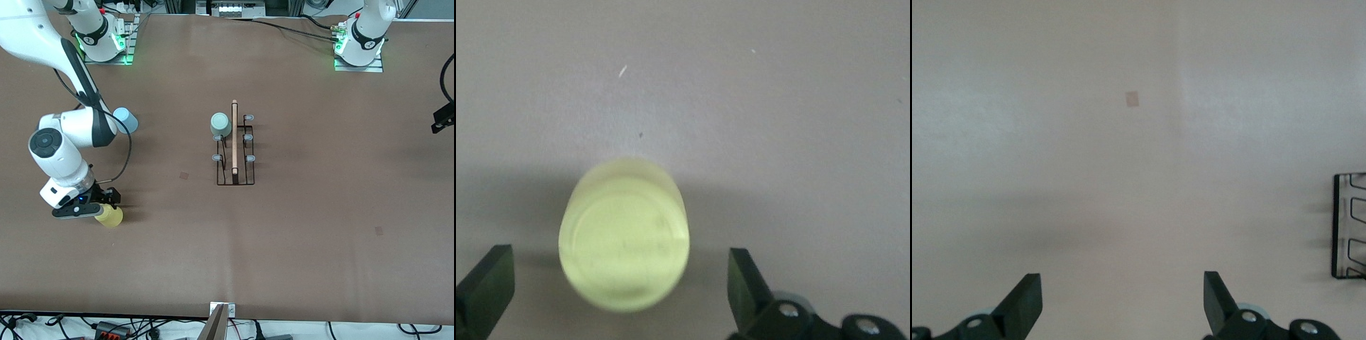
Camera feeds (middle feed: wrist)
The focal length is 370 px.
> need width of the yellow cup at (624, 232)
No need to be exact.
0.06m
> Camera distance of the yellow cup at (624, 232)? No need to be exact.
0.15m
